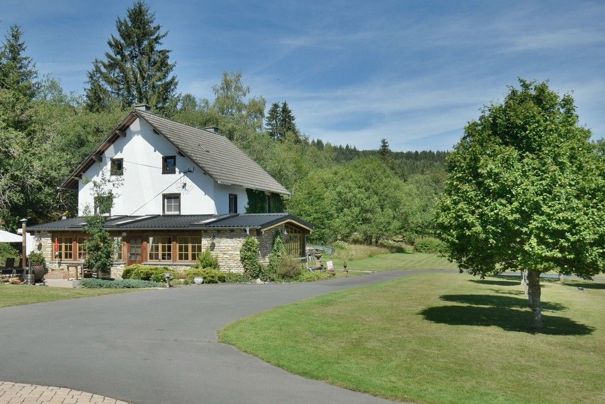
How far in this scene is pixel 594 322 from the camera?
17.9m

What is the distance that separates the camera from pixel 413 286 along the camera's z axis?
90.1ft

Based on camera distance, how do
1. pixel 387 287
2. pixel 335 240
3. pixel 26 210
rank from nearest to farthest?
pixel 387 287, pixel 26 210, pixel 335 240

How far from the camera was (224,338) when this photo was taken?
1265cm

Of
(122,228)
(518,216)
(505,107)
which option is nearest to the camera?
(518,216)

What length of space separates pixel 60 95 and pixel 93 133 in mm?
13147

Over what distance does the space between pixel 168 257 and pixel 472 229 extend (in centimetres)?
2164

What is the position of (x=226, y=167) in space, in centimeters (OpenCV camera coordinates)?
(-524, -240, 3892)

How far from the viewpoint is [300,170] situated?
234 feet

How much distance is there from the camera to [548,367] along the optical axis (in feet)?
38.2

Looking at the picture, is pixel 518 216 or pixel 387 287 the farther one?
pixel 387 287

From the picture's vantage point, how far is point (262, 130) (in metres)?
63.3

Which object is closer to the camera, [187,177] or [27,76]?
[187,177]

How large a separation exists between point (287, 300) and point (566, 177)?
10117 mm

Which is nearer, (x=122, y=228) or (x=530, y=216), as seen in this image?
(x=530, y=216)

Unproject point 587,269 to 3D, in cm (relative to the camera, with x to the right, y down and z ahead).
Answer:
(747, 177, 1556)

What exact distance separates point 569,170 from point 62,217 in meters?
36.9

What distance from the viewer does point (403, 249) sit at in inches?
2762

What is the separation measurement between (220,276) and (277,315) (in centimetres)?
1399

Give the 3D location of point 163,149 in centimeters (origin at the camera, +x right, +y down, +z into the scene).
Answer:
(-920, -347, 3706)

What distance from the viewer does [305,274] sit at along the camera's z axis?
3329 centimetres

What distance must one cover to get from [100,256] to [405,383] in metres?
22.2

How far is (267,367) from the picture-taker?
1021cm
